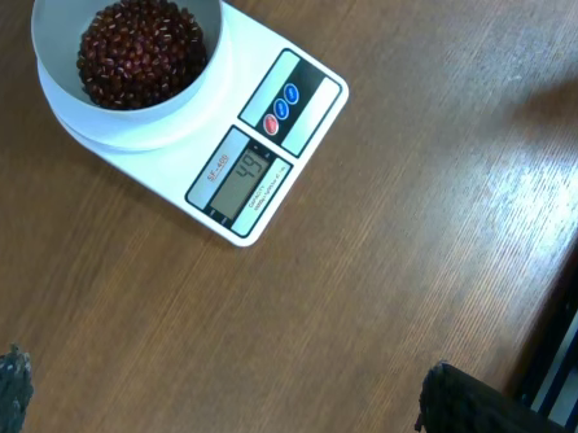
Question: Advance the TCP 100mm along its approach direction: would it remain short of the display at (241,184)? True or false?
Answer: True.

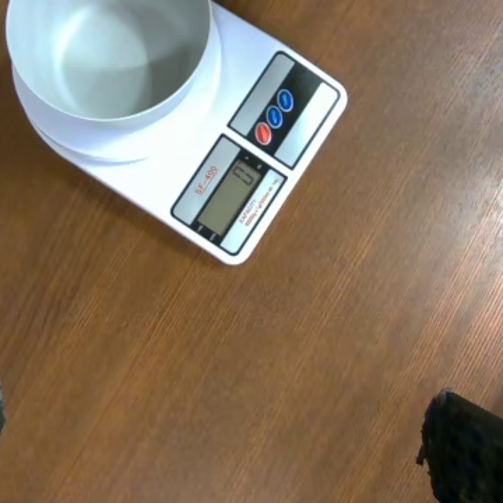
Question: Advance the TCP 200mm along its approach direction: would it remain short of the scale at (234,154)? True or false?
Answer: True.

